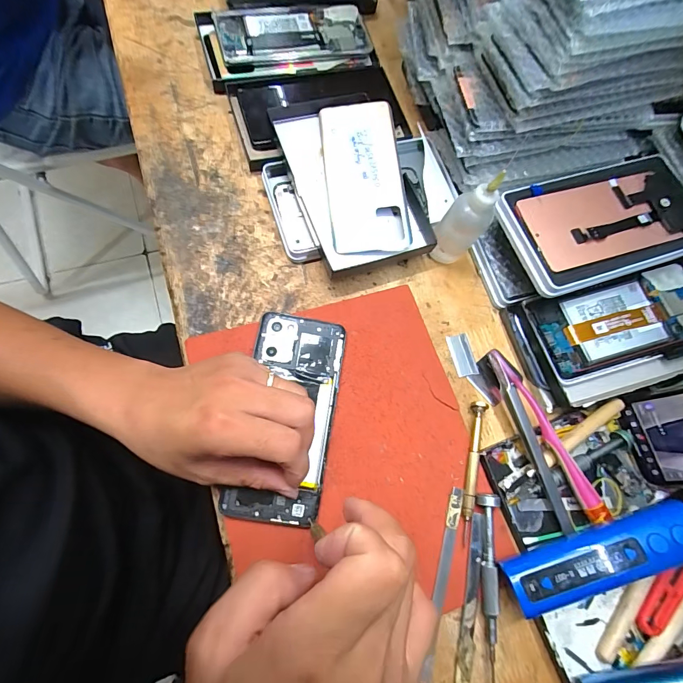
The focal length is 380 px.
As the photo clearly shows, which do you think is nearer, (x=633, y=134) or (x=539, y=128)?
(x=539, y=128)

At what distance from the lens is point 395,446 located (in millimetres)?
307

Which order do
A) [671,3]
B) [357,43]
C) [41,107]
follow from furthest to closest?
[41,107] → [357,43] → [671,3]

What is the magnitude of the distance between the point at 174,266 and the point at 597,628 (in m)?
0.45

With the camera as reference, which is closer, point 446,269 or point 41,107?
point 446,269

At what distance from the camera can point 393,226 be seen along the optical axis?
1.180 feet

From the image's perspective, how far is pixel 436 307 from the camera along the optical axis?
355 millimetres

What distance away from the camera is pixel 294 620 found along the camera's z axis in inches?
5.96

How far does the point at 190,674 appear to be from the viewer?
16.4cm

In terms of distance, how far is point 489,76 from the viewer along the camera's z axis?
31.6cm

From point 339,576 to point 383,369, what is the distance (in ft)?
0.63

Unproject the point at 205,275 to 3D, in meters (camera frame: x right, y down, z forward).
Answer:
(-0.120, -0.058, 0.333)

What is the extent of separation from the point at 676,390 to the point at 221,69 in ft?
1.67

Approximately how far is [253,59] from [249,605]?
46.6 cm

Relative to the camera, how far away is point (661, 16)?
0.25 meters

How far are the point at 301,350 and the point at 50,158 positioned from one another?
647 mm

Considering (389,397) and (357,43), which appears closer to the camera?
(389,397)

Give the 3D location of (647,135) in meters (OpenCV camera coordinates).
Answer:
(0.297, -0.200, 0.367)

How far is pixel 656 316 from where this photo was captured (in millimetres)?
330

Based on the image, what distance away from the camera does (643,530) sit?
0.827ft

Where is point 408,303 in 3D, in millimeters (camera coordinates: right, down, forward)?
(62, -35, 350)

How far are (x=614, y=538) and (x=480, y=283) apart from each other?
0.737 ft

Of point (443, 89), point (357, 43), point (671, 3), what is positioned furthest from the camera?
point (357, 43)
